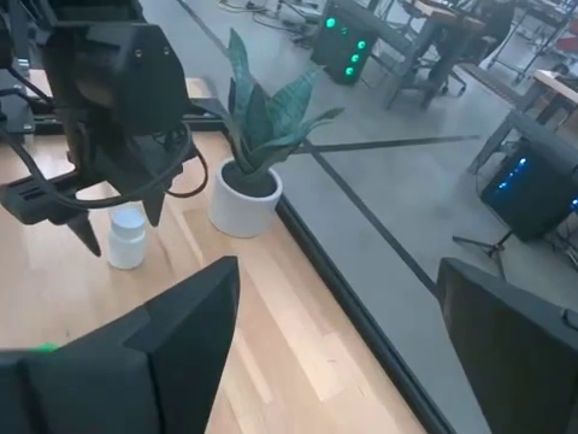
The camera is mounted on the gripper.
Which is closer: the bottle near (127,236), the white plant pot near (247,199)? the bottle
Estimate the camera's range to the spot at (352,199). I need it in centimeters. 239.0 centimeters
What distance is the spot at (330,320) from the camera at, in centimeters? 51.8 centimeters
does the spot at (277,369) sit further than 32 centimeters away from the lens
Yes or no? yes
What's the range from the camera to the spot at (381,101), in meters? 3.637 meters
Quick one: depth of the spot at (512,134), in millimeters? 3167 millimeters
